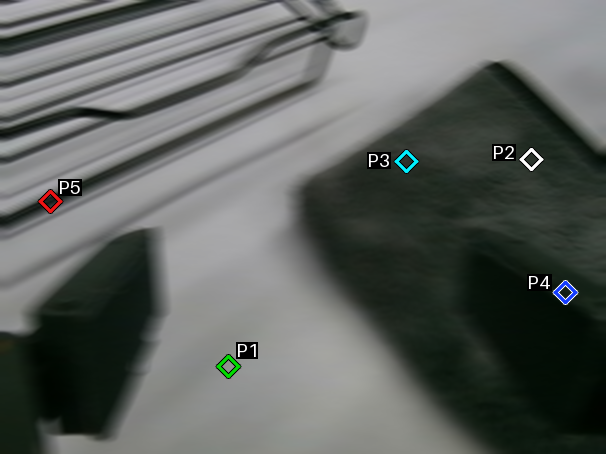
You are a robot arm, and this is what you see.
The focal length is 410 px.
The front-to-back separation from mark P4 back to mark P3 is 11 cm.
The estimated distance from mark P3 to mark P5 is 15 cm.
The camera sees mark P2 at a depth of 21 cm.
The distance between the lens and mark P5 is 16 cm.
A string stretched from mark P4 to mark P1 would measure 11 cm.
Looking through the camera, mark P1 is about 15 cm away.
